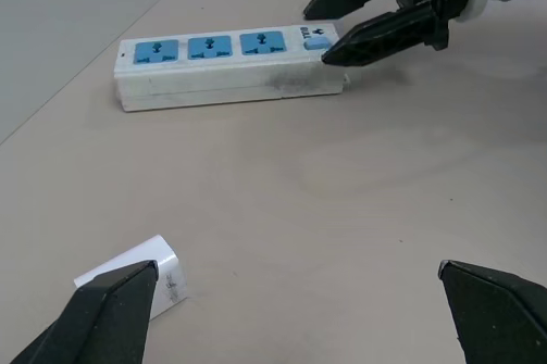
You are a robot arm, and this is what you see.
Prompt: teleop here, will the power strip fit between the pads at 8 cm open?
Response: Yes

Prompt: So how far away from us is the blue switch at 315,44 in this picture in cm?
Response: Maybe 31.1 cm.

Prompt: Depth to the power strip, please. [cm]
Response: 30.7 cm or so.

